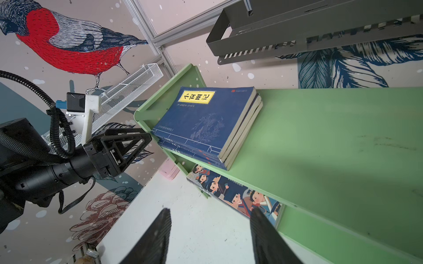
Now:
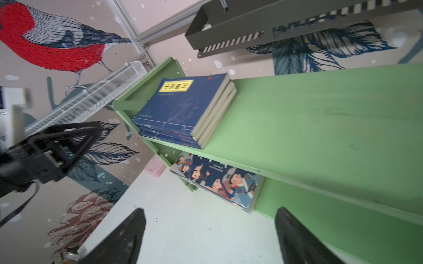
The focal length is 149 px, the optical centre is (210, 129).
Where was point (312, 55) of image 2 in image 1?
[344, 61]
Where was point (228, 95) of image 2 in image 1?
[255, 110]
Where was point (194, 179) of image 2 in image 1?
[212, 191]
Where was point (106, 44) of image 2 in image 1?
[124, 46]
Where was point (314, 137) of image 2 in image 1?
[362, 172]
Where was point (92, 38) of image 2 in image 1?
[111, 40]
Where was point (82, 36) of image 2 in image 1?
[101, 39]
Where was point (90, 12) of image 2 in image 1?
[109, 14]
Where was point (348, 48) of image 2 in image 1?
[389, 56]
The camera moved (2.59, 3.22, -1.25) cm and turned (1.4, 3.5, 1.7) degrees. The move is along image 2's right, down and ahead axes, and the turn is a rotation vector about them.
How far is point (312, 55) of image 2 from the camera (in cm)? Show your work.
Match in image 1: (344, 61)
Lens distortion: small
With the camera's turn undone = (344, 61) rotated by (-1.4, -3.5, -1.7) degrees = (325, 65)
Parallax in x = 325 - 312 = 13 px
Pixels from centre = 325 - 210 = 115 px
Depth = (focal length * move right - pixels from centre * move ahead) / parallax = (149 * 2.59 - 115 * (-1.25)) / 13 = (385.91 - (-143.75)) / 13 = 529.66 / 13 = 40.7 cm
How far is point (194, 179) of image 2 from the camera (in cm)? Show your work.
Match in image 1: (212, 191)
Lens distortion: small
With the camera's turn undone = (212, 191) rotated by (-1.4, -3.5, -1.7) degrees = (205, 195)
Parallax in y = 195 - 179 = 16 px
Pixels from centre = 195 - 129 = 66 px
Depth = (focal length * move down - pixels from centre * move ahead) / parallax = (149 * 3.22 - 66 * (-1.25)) / 16 = (479.78 - (-82.5)) / 16 = 562.28 / 16 = 35.1 cm
